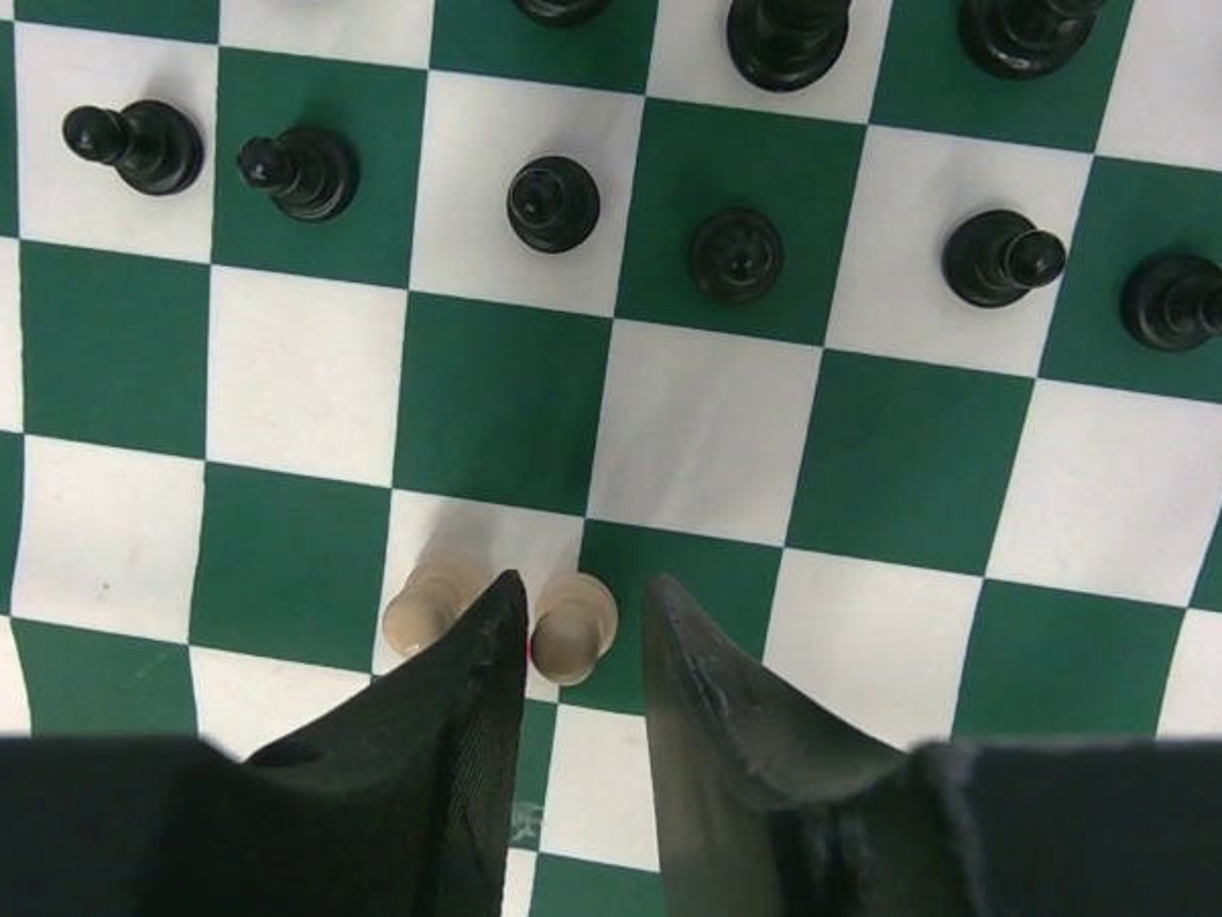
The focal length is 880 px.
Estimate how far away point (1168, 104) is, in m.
0.140
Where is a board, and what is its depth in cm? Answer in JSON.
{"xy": [147, 411], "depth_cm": 16.7}
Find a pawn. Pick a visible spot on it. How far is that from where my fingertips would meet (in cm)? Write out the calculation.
Where the fingertips would meet: pixel (585, 590), depth ≈ 14.9 cm
Pawn: pixel (141, 141), depth ≈ 14.6 cm
Forward = object depth - fingertip depth = 14.6 - 14.9 = -0.3 cm
Right of the fingertips ≈ -7.4 cm
Down from the fingertips ≈ -7.5 cm
Straight-line distance = √(forward² + right² + down²) = √((-0.3)² + (-7.4)² + (-7.5)²) = 10.5 cm
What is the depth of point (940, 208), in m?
0.146
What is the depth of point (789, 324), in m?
0.153
